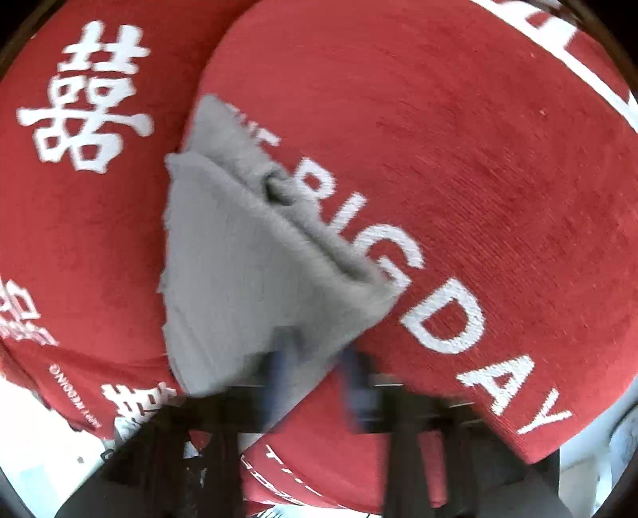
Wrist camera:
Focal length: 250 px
Query: From the camera's point of view, is the spot at pixel (340, 82) or the spot at pixel (117, 314) farther away?
Result: The spot at pixel (117, 314).
Query: From the camera's point of view, is the spot at pixel (132, 256) or the spot at pixel (475, 247) farther away?
Result: The spot at pixel (132, 256).
Query: From the camera's point of view, is the spot at pixel (383, 262) or the spot at pixel (487, 307) farther away?
Result: The spot at pixel (383, 262).
